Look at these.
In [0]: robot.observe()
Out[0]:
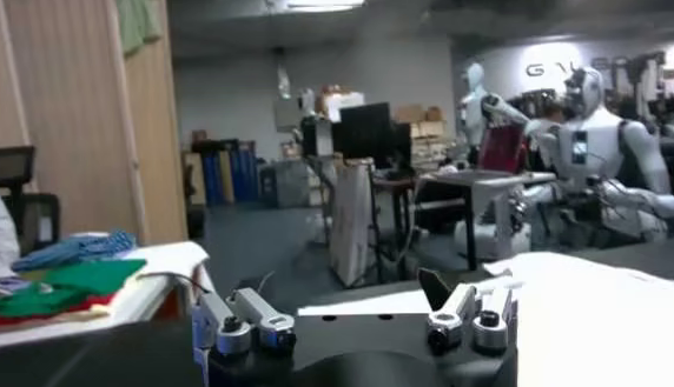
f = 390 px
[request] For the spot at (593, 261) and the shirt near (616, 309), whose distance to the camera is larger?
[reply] spot at (593, 261)
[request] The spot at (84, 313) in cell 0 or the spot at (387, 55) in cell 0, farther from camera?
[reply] spot at (387, 55) in cell 0
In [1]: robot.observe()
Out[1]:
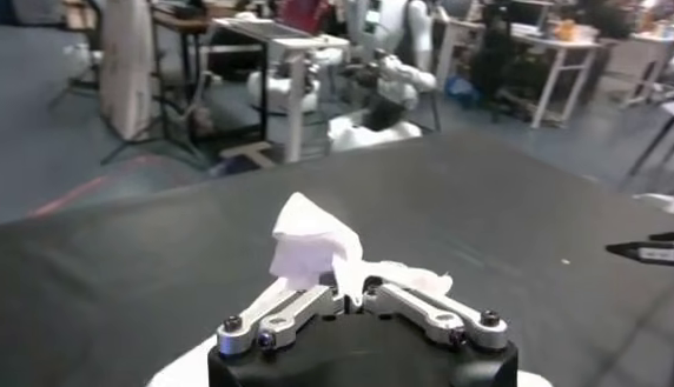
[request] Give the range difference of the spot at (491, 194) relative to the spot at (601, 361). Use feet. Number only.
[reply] 0.9
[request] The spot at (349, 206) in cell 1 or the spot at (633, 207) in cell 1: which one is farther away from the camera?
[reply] spot at (633, 207) in cell 1
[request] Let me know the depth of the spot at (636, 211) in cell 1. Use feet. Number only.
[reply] 2.2
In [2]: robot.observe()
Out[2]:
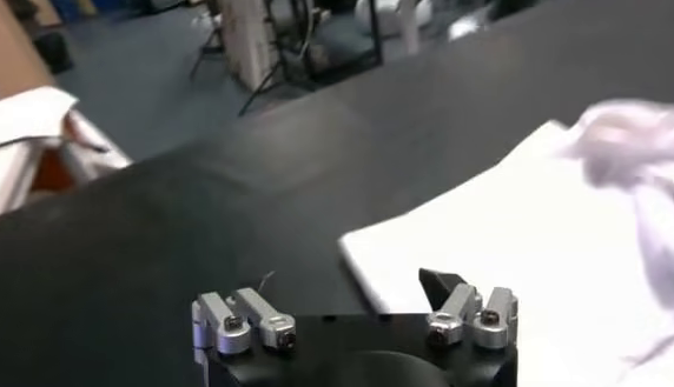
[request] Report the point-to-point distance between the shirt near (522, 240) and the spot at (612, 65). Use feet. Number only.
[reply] 1.1
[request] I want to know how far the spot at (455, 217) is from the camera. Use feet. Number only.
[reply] 1.1
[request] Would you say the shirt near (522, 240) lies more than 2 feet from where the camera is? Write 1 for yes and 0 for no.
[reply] 0
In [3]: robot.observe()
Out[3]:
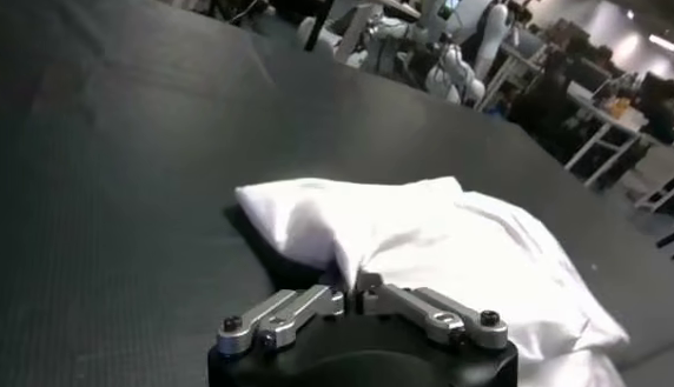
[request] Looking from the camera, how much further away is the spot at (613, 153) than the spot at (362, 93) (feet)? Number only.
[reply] 9.4
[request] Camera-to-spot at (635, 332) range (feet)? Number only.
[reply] 1.3
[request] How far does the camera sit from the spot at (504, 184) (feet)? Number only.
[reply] 1.8
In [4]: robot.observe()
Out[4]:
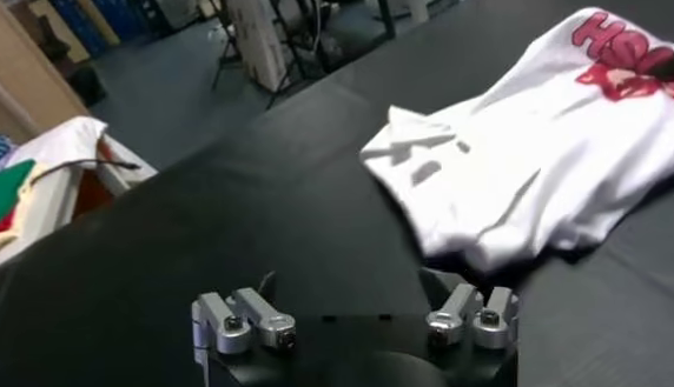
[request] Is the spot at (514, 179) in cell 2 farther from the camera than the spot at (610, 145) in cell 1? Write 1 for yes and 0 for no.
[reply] 0
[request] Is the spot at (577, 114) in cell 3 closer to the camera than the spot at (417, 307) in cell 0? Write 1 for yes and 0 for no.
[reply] 0
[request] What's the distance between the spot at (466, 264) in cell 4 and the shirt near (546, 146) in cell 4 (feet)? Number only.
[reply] 0.4
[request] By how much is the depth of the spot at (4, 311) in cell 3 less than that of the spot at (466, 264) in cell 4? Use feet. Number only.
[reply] 0.4
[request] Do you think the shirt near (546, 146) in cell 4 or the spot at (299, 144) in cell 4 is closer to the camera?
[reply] shirt near (546, 146) in cell 4
